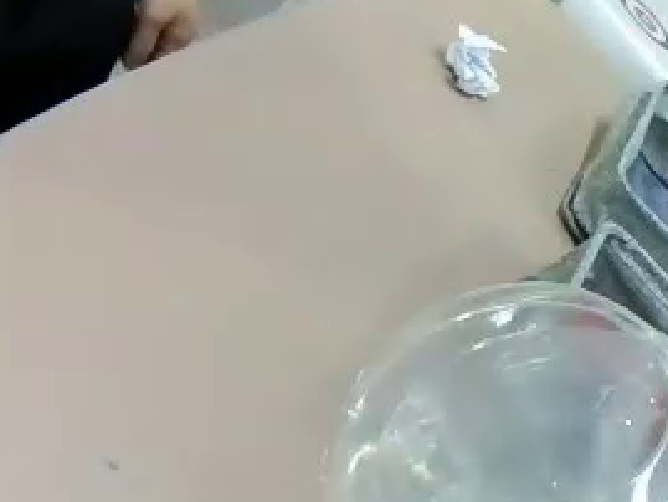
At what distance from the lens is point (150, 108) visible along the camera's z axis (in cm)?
51.5

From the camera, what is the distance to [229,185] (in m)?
0.497

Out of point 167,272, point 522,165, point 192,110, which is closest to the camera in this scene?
point 167,272

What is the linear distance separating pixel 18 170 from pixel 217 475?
0.630 ft

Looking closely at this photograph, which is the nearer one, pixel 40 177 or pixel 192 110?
pixel 40 177

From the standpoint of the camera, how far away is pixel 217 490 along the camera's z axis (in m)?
0.366

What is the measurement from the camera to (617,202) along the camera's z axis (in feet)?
1.890

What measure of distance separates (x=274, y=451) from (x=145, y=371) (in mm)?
68

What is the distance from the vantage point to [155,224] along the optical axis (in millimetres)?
456

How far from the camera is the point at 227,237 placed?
47.1 cm

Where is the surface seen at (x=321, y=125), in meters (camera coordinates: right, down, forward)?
(-0.009, -0.079, 0.567)

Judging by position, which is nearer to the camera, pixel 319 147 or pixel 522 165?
pixel 319 147

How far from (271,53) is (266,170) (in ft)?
0.396

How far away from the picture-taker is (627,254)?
56.0cm

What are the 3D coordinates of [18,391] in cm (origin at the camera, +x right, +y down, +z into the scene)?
(-13.4, 5.5, 36.3)

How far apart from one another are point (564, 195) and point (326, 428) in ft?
0.985

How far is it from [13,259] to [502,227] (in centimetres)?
30.7

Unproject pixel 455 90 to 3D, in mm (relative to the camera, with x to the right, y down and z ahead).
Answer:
(88, -121, 667)

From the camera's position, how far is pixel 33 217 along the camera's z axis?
0.428 metres

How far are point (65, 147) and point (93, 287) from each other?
0.095 meters

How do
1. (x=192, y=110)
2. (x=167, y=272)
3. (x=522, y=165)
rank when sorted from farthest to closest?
(x=522, y=165)
(x=192, y=110)
(x=167, y=272)

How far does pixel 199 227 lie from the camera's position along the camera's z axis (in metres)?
0.468

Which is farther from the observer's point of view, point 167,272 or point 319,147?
point 319,147
